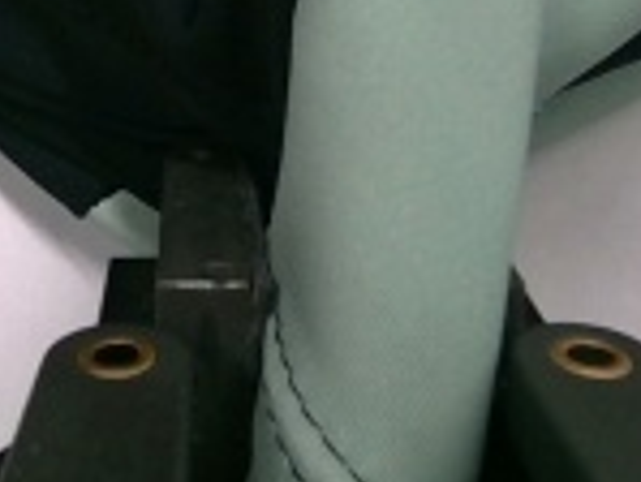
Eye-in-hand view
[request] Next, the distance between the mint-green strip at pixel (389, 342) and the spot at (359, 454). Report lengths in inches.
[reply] ~0.3 in
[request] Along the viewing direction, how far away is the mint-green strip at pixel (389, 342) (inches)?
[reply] ~2.7 in
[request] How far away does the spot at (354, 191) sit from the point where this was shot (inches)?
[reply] ~2.7 in
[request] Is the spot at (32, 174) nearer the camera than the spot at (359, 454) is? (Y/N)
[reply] N
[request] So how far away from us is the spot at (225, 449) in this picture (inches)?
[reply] ~3.0 in
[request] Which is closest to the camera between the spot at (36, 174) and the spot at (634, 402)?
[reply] The spot at (634, 402)
